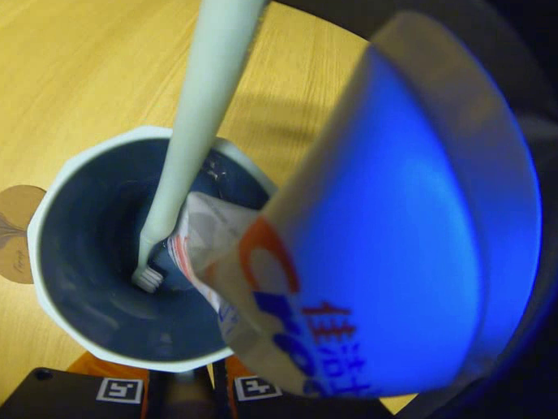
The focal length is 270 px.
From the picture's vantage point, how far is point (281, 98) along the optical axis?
24.1cm

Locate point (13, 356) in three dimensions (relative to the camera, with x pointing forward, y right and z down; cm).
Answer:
(10.5, -22.0, 17.0)

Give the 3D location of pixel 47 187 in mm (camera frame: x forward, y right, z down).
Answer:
(148, -183, -19)

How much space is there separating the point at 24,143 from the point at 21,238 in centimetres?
10.1

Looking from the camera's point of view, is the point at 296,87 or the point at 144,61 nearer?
the point at 144,61

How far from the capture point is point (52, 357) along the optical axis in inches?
4.95

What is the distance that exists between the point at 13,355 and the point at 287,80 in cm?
42.5

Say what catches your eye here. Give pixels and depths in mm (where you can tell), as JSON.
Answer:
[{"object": "cup", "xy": [96, 281]}, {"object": "coaster", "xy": [6, 228], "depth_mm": 126}, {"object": "toothbrush", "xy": [212, 74]}]

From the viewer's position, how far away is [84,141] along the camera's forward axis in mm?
165

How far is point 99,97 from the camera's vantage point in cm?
17.4

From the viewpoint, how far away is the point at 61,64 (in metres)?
0.159

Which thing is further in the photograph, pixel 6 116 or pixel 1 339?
pixel 6 116

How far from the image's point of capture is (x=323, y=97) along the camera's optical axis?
261mm

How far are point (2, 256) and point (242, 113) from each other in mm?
266

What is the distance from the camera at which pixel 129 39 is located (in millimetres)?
192

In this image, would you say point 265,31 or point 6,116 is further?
point 265,31

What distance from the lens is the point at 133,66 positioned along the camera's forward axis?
0.190 meters

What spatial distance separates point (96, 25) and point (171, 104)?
18.0 cm
